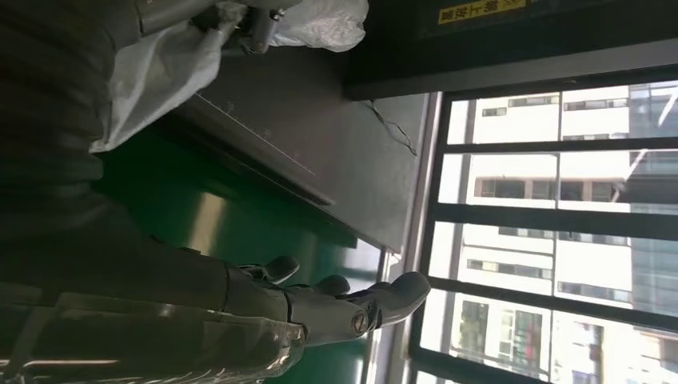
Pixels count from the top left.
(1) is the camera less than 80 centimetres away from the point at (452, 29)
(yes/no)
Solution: yes
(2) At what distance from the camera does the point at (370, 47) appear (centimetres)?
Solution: That's 42.2 centimetres.
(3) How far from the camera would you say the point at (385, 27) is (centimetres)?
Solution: The point at (385, 27) sits about 41.9 centimetres away.
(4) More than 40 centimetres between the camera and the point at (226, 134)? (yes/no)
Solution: no
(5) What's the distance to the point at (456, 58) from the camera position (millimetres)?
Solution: Close to 358 millimetres.
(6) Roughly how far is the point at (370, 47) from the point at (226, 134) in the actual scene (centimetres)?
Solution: About 23.2 centimetres.
